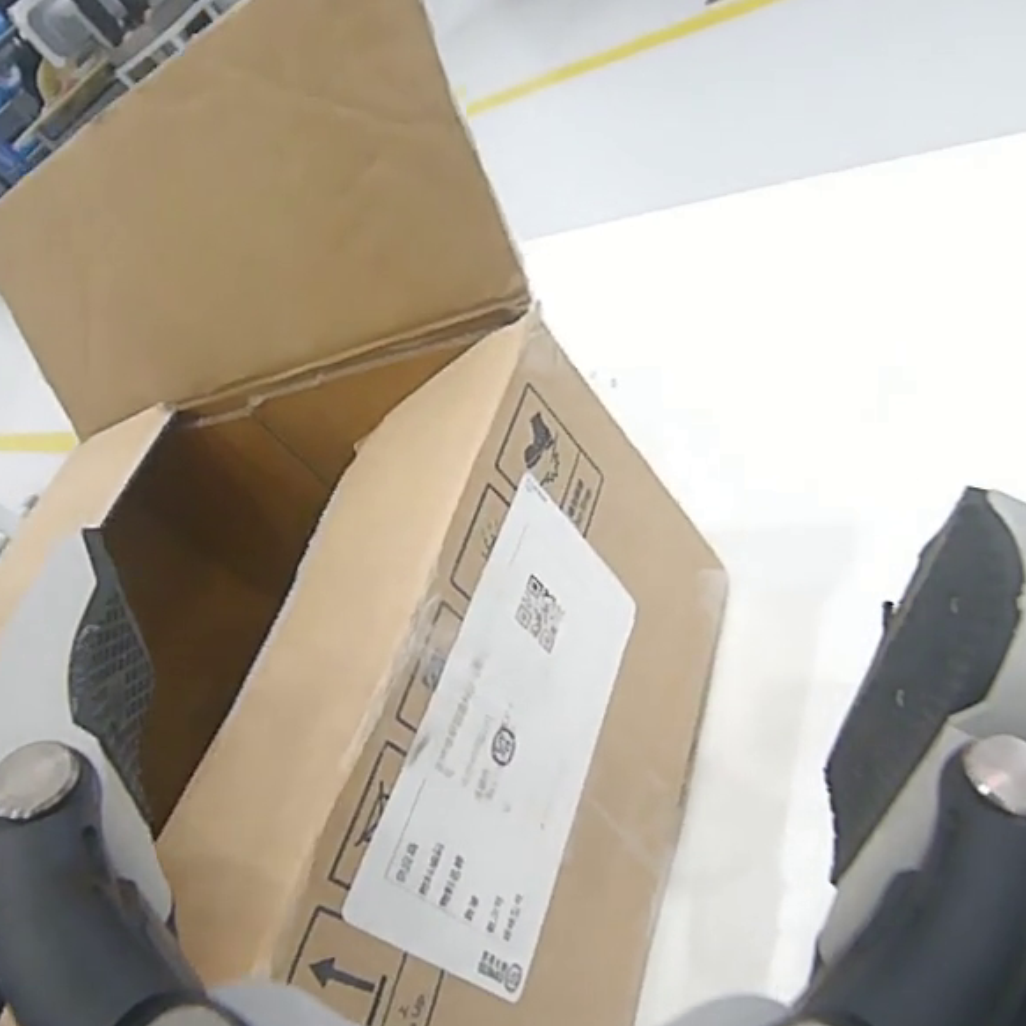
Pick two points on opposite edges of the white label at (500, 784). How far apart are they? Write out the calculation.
True size ≈ 12.3 cm
Endpoints: (428, 959), (596, 555)
Size in the image = √((596 - 428)² + (959 - 555)²) = 438 px
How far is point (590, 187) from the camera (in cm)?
200.1
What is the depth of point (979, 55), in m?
1.49
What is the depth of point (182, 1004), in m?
0.06
